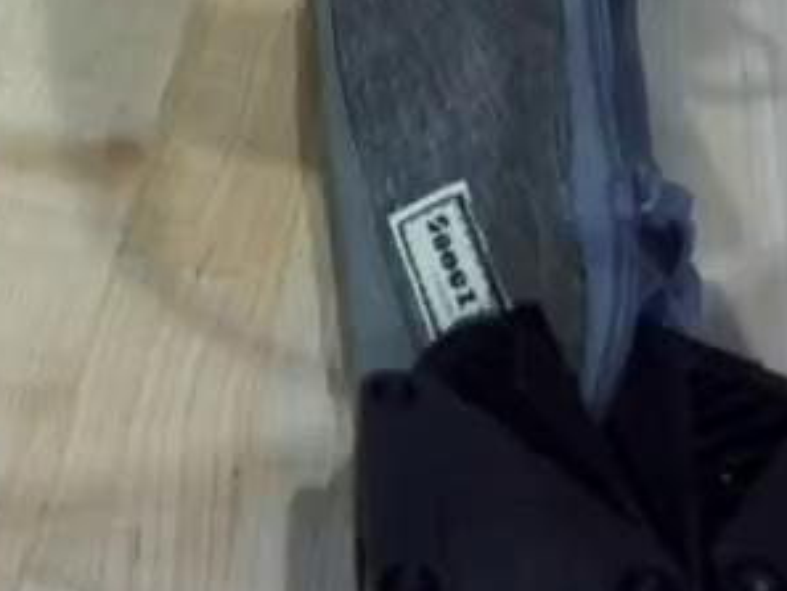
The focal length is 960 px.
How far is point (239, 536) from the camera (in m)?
0.226
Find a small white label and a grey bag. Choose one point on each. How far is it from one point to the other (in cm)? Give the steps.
Small white label: pixel (441, 242), depth ~ 21.9 cm
Grey bag: pixel (507, 202), depth ~ 21.1 cm
Offset in the image plane ~ 1.6 cm
Depth offset = 21.9 - 21.1 = 0.8 cm
Straight-line distance = sqrt(offset in the image plane**2 + depth offset**2) = sqrt(1.6**2 + 0.8**2) = 1.8 cm
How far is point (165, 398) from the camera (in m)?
0.239
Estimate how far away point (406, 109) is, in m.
0.235
